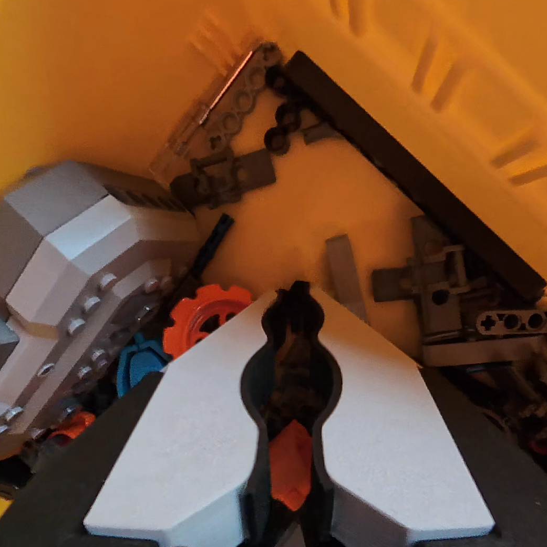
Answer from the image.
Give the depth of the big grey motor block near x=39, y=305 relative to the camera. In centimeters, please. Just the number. 10.5
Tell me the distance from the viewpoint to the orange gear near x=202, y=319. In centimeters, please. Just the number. 14.0
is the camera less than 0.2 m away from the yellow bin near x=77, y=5 yes
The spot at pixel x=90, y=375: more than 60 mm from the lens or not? yes
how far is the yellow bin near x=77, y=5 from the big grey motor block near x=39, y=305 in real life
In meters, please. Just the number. 0.065
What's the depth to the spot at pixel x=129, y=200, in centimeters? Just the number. 11.6
